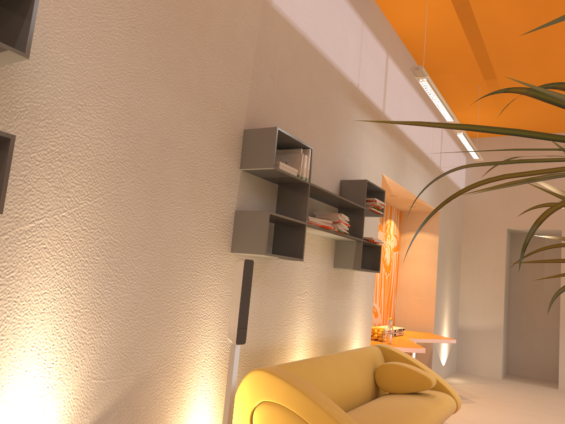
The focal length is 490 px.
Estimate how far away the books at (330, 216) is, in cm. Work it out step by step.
Edge pixels: (315, 214), (349, 217)
Physical span: about 27.3 cm
Span in the image = sqrt((349 - 315)^2 + (217 - 214)^2) = 34 px
Depth = focal length * physical span / span in the image = 490 * 27.3 / 34 = 393.4 cm
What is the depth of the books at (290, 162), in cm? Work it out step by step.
Edge pixels: (275, 158), (303, 158)
Physical span: about 18.9 cm
Span in the image = 303 - 275 = 28 px
Depth = focal length * physical span / span in the image = 490 * 18.9 / 28 = 330.8 cm
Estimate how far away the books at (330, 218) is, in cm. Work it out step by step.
Edge pixels: (315, 217), (348, 220)
Physical span: about 25.7 cm
Span in the image = sqrt((348 - 315)^2 + (220 - 217)^2) = 33 px
Depth = focal length * physical span / span in the image = 490 * 25.7 / 33 = 381.6 cm
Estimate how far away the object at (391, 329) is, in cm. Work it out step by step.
Edge pixels: (375, 328), (404, 329)
Physical span: about 38.2 cm
Span in the image = sqrt((404 - 375)^2 + (329 - 328)^2) = 29 px
Depth = focal length * physical span / span in the image = 490 * 38.2 / 29 = 645.4 cm
